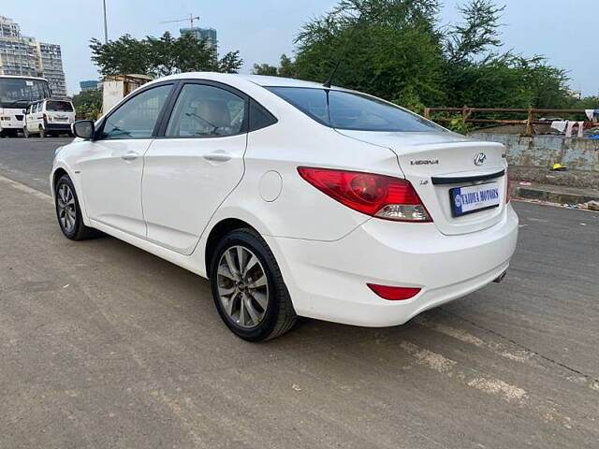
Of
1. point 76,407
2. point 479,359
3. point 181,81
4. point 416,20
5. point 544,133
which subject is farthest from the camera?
point 416,20

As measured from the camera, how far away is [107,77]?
2492cm

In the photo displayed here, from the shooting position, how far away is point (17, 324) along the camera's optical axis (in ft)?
9.91

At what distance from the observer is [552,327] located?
10.4 ft

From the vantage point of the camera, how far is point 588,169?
9820 mm

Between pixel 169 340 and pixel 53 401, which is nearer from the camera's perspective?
pixel 53 401

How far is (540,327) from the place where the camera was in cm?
317

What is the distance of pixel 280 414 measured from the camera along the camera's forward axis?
2.21 metres

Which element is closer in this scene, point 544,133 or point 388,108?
point 388,108

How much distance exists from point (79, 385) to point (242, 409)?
2.82ft

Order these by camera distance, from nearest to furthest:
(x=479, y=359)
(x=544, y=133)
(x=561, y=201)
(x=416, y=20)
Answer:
(x=479, y=359) → (x=561, y=201) → (x=544, y=133) → (x=416, y=20)

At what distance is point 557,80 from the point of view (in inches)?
1127

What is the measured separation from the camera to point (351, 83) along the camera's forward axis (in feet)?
66.0

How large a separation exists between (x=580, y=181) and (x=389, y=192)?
8.90 m

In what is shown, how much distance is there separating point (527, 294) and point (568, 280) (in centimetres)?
65

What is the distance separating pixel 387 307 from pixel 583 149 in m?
9.52

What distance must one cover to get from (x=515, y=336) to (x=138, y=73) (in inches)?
1568

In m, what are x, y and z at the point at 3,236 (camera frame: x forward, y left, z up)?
(4.97, 3.13, -0.12)

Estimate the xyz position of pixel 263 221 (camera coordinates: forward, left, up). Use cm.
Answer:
(254, 19, 2)

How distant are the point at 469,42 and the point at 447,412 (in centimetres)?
2394

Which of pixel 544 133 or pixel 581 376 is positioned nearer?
pixel 581 376

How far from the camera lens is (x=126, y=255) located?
442cm

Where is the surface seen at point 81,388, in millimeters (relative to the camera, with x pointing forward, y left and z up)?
(2359, 1089, -822)
